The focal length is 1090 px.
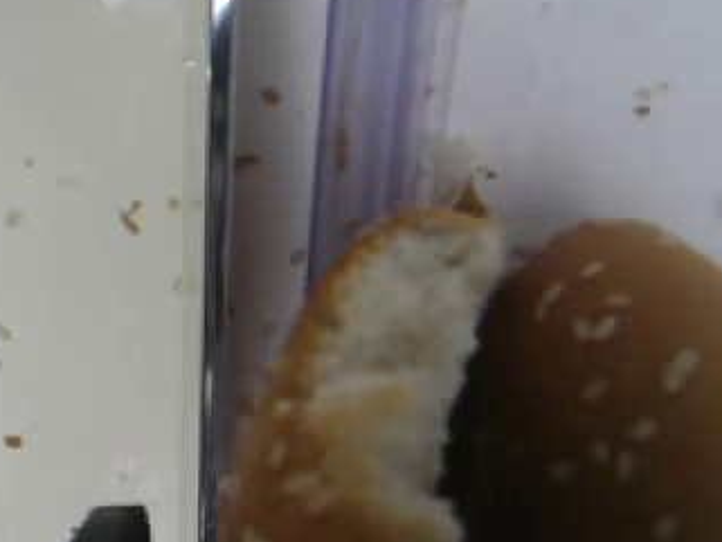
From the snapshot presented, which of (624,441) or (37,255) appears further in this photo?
(37,255)

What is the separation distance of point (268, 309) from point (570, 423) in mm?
73

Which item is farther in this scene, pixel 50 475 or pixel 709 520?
pixel 50 475

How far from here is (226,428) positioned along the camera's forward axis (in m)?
0.183

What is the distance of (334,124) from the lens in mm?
160

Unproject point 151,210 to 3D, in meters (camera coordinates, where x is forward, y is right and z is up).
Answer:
(0.166, -0.032, 0.009)

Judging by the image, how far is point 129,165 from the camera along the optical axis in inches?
6.40

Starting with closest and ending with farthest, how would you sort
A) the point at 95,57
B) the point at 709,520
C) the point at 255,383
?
1. the point at 709,520
2. the point at 95,57
3. the point at 255,383

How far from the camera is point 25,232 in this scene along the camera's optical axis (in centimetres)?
16.9

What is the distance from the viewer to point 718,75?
15.2 cm

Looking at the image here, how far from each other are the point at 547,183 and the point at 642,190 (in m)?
0.013

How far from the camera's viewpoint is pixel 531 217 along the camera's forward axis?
0.163 metres

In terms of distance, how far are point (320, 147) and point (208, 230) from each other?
0.022m

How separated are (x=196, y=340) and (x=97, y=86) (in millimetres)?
44

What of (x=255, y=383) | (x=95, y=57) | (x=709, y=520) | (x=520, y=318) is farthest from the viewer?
(x=255, y=383)

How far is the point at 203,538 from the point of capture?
0.193 metres

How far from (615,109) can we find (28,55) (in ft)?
0.273

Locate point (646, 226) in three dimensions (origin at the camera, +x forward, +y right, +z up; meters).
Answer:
(0.131, 0.033, 0.005)

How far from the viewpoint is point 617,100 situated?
0.155 meters

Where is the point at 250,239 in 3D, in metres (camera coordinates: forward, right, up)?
(0.169, -0.017, 0.005)

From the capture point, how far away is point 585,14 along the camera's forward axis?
0.493 ft

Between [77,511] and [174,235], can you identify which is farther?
[77,511]
